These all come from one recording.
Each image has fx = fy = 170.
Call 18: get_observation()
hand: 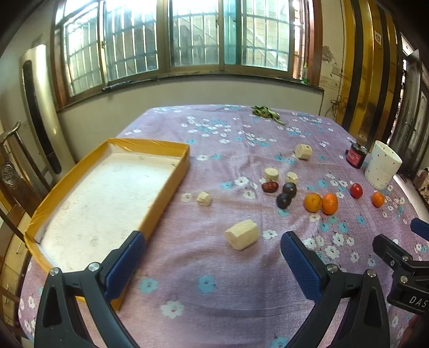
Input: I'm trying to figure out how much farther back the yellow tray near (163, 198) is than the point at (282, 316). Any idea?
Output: Along the optical axis, the yellow tray near (163, 198) is offset behind the point at (282, 316) by 10.5 centimetres.
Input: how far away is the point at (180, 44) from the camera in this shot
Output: The distance between the lens and the point at (180, 44) is 101.3 centimetres.
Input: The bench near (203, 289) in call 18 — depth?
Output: The z-distance from the camera to the bench near (203, 289) in call 18 is 15.8 centimetres.
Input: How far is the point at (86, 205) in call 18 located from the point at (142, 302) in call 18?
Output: A string stretched from the point at (86, 205) in call 18 to the point at (142, 302) in call 18 would measure 20.8 centimetres.
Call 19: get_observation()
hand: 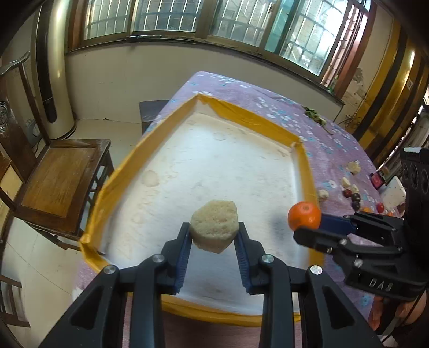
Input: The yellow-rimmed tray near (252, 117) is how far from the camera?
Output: The yellow-rimmed tray near (252, 117) appears at a camera distance of 29.7 centimetres.
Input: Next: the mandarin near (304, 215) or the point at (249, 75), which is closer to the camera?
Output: Comparing the mandarin near (304, 215) with the point at (249, 75), the nearer to the camera is the mandarin near (304, 215).
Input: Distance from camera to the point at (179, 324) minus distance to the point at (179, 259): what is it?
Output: In this image, the point at (179, 324) is behind the point at (179, 259) by roughly 2.6 centimetres.
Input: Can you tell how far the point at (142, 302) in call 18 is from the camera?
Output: From the look of it, the point at (142, 302) in call 18 is 13.9 centimetres from the camera.
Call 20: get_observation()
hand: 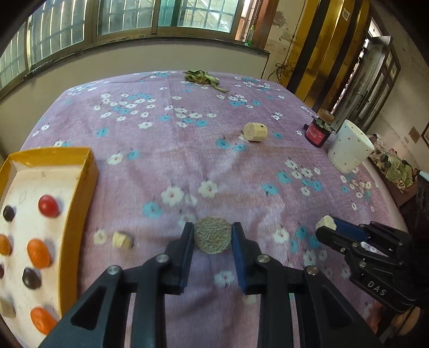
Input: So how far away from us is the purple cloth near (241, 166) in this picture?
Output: The estimated depth of the purple cloth near (241, 166) from the camera is 24.2 centimetres.
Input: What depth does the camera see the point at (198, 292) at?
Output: The point at (198, 292) sits 13.5 centimetres from the camera.
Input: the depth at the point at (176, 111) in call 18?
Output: Measured from the camera, the point at (176, 111) in call 18 is 56.9 centimetres away.
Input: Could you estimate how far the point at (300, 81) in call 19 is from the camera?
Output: From the lens, the point at (300, 81) in call 19 is about 100.0 centimetres away.
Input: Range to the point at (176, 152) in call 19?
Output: In camera coordinates, the point at (176, 152) in call 19 has a depth of 22.5 centimetres.
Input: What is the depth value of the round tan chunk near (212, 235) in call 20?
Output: Along the camera's viewing axis, the round tan chunk near (212, 235) in call 20 is 11.1 centimetres out.
